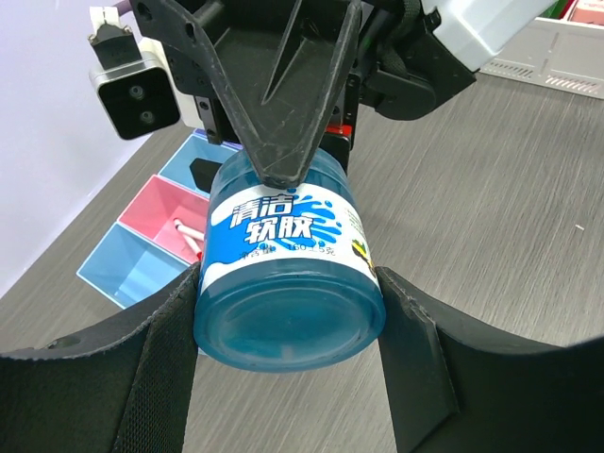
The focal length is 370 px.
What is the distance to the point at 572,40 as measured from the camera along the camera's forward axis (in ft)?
1.431

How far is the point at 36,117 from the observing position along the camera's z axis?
1.544ft

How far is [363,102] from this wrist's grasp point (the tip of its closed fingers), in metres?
0.163

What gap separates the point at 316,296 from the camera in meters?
0.111

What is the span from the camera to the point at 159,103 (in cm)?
23.4

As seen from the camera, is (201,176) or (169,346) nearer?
(169,346)

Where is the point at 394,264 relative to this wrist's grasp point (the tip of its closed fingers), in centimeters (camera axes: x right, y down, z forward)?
(10.7, 2.3, 27.2)

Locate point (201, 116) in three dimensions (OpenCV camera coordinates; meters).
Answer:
(-0.064, -0.071, 0.235)

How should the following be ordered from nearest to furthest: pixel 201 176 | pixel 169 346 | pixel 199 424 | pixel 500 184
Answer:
1. pixel 169 346
2. pixel 201 176
3. pixel 199 424
4. pixel 500 184

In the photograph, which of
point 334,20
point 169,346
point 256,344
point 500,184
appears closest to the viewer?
point 169,346

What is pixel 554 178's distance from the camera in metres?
0.433

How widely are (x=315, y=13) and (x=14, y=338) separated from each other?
551 millimetres

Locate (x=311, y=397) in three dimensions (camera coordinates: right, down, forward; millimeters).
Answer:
(9, 170, 370)

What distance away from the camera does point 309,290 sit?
10.8 centimetres

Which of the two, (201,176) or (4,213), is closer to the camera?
(201,176)

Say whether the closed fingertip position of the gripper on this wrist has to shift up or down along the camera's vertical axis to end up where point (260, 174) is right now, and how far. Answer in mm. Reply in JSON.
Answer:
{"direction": "up", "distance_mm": 36}

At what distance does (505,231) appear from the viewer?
0.414 m

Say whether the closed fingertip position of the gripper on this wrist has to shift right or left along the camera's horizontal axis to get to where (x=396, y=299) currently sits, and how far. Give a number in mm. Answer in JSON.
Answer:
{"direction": "right", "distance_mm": 32}

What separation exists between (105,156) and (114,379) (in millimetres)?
586

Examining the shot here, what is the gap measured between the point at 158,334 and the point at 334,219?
65 millimetres

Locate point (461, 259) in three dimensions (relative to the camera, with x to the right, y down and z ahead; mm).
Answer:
(176, 34, 409)

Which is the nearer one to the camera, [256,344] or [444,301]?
[256,344]

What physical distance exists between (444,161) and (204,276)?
1.400ft

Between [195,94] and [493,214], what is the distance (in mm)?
361

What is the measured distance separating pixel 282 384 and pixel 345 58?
33.3 centimetres

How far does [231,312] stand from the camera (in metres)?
0.113

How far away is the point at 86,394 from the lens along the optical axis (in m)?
0.059
